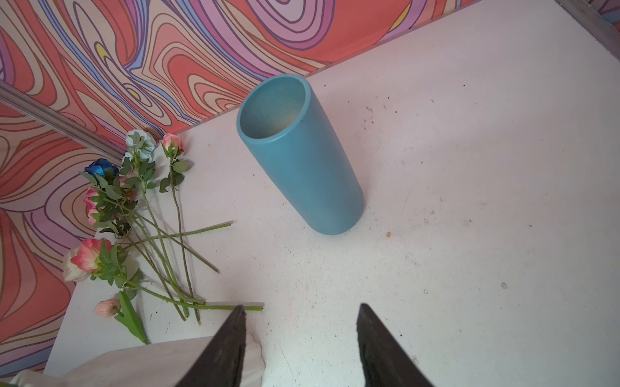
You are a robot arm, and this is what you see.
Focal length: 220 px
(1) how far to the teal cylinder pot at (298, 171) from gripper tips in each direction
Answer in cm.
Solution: 0.3 centimeters to the left, 1.5 centimeters up and 12.6 centimeters forward
